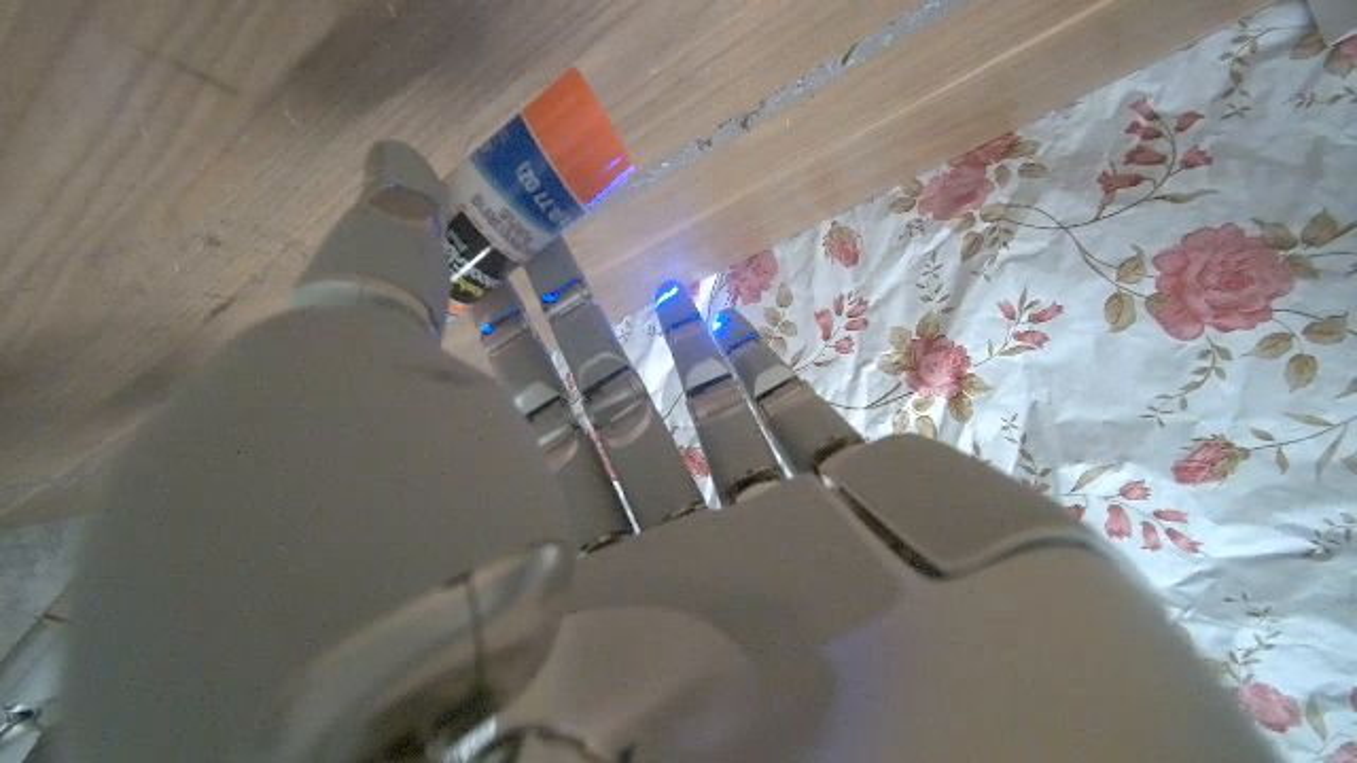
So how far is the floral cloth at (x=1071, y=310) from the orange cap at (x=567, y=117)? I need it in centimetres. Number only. 47.1
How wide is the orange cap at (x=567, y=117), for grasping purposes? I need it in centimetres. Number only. 1.6
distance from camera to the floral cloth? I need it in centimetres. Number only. 40.6
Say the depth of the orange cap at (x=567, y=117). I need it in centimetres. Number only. 11.5
